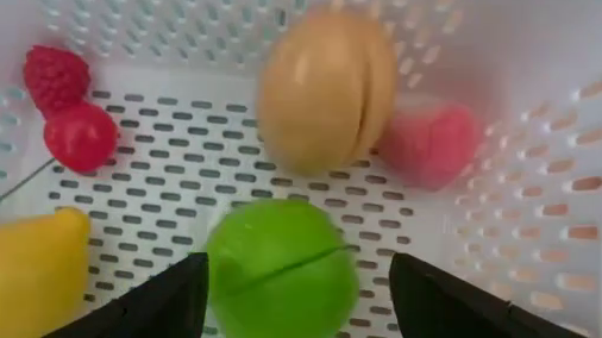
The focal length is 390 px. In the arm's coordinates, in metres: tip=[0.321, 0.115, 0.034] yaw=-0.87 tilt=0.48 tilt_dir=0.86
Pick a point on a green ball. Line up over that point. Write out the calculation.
Green ball: pixel (280, 277)
Spot straight below the gripper: (303, 270)
Error right in the image ≈ -0.006 m
Error up in the image ≈ -0.001 m
Image right, in the arm's axes = (cos(yaw), sin(yaw)) = (cos(-0.87), sin(-0.87)) = (0.645, -0.764)
Image up, in the arm's axes = (-sin(yaw), cos(yaw)) = (0.764, 0.645)
Move = error right × image right + error up × image up = -0.006 × (0.645, -0.764) + (-0.001) × (0.764, 0.645) = (-0.005, 0.004) m
Target = tip + move = (0.321, 0.115) + (-0.005, 0.004) = (0.316, 0.119) m
Length of the move = √((-0.005)² + 0.004²) = 0.006 m
Lined up before moving (within 0.02 m)? 0.006 < 0.02, so yes
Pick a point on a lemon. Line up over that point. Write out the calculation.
Lemon: pixel (8, 279)
Spot straight below the gripper: (303, 270)
Error right in the image ≈ -0.092 m
Error up in the image ≈ -0.002 m
Image right, in the arm's axes = (cos(yaw), sin(yaw)) = (cos(-0.87), sin(-0.87)) = (0.645, -0.764)
Image up, in the arm's axes = (-sin(yaw), cos(yaw)) = (0.764, 0.645)
Move = error right × image right + error up × image up = -0.092 × (0.645, -0.764) + (-0.002) × (0.764, 0.645) = (-0.061, 0.069) m
Target = tip + move = (0.321, 0.115) + (-0.061, 0.069) = (0.260, 0.184) m
Length of the move = √((-0.061)² + 0.069²) = 0.092 m
Lined up before moving (within 0.02 m)? 0.092 ≥ 0.02, so no
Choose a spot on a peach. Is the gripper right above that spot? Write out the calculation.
Peach: pixel (326, 89)
Spot straight below the gripper: (303, 270)
Error right in the image ≈ 0.007 m
Error up in the image ≈ 0.054 m
Image right, in the arm's axes = (cos(yaw), sin(yaw)) = (cos(-0.87), sin(-0.87)) = (0.645, -0.764)
Image up, in the arm's axes = (-sin(yaw), cos(yaw)) = (0.764, 0.645)
Move = error right × image right + error up × image up = 0.007 × (0.645, -0.764) + 0.054 × (0.764, 0.645) = (0.046, 0.029) m
Target = tip + move = (0.321, 0.115) + (0.046, 0.029) = (0.367, 0.144) m
Length of the move = √(0.046² + 0.029²) = 0.054 m
Lined up (within 0.02 m)? 0.054 ≥ 0.02, so no
